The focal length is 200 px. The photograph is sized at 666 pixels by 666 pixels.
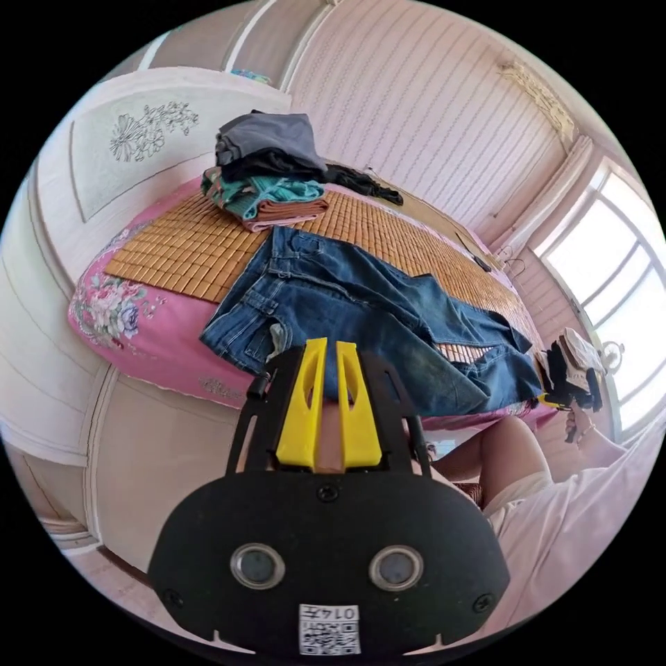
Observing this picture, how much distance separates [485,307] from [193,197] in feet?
4.387

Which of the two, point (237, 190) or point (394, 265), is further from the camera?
point (394, 265)

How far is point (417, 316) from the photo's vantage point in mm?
430

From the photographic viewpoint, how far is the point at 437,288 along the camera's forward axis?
0.578 meters

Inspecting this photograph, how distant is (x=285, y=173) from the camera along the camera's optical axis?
1.196 ft

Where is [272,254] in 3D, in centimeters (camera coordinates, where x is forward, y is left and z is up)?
(42.9, 14.9, 20.1)

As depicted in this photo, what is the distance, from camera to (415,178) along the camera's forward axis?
1523mm

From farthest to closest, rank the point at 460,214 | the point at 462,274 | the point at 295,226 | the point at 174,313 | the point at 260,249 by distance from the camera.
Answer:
the point at 460,214 > the point at 462,274 > the point at 295,226 > the point at 260,249 > the point at 174,313

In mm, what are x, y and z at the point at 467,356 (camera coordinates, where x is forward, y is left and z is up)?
(506, -400, -51)

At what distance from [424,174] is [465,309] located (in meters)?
1.837

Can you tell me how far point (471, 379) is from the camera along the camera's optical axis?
42.8cm

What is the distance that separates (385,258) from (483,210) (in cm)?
224.9

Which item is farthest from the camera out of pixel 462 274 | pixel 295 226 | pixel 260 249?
pixel 462 274

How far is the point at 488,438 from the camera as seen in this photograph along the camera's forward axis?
50.1cm

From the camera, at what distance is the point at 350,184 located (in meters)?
0.960

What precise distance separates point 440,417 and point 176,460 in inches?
38.33

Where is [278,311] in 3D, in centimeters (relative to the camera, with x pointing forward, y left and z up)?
(35.6, 10.5, 5.3)

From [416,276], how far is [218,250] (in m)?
0.590

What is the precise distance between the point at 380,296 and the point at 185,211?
68.2 cm

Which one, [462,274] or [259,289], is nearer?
[259,289]

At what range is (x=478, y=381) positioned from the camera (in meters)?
0.427

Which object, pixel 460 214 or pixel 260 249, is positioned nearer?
pixel 260 249

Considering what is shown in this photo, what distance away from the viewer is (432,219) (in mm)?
1268
